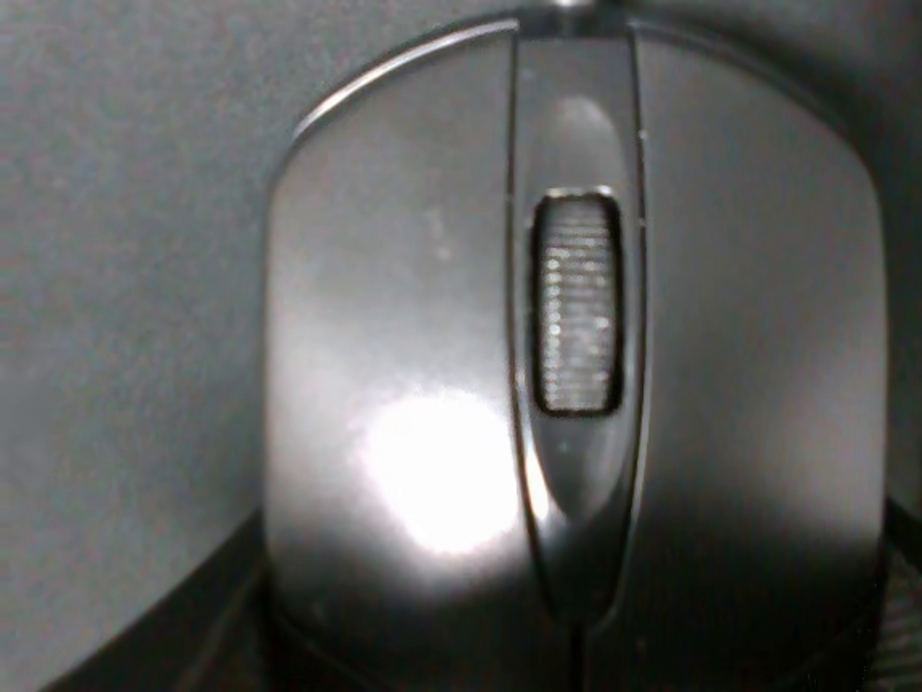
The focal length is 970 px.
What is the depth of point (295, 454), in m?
0.091
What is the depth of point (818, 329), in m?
0.093
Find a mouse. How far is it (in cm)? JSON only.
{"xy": [576, 277], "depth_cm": 9.2}
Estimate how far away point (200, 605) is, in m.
0.087
